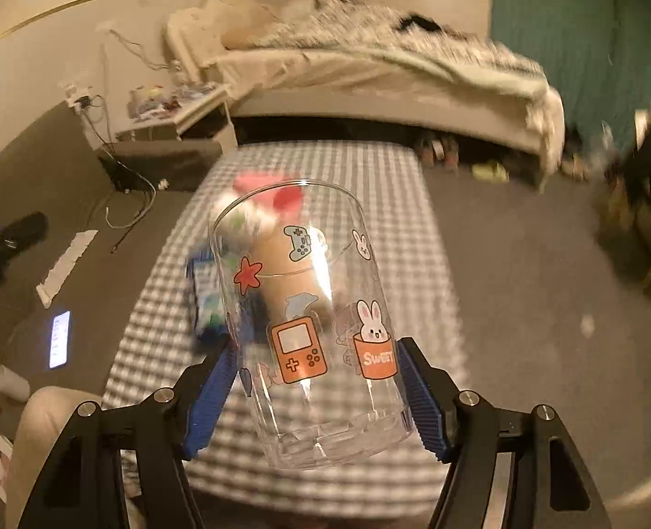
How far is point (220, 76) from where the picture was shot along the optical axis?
122.3 cm

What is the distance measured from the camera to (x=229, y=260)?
0.10m

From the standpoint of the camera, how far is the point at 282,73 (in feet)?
3.90

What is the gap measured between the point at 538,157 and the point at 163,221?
6.070ft

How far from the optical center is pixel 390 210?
0.41 m

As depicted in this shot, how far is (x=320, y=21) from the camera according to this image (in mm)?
1202

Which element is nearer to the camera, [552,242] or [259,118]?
[552,242]

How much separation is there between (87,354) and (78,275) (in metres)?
0.28

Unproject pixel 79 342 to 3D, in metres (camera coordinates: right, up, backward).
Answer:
(-0.599, -0.190, -0.484)

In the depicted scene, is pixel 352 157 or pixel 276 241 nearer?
pixel 276 241

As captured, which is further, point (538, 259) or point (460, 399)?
point (538, 259)

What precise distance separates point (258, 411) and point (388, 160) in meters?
0.51

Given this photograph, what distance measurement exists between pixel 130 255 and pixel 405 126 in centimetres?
154.5

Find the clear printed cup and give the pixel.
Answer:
(313, 325)

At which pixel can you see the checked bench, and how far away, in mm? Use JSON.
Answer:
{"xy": [391, 177], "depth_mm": 472}

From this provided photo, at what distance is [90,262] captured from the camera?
641 millimetres

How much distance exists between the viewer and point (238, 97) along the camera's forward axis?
126.8 cm

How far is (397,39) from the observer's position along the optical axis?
1060mm

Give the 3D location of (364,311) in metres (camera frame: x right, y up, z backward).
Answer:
(0.013, -0.016, -0.097)
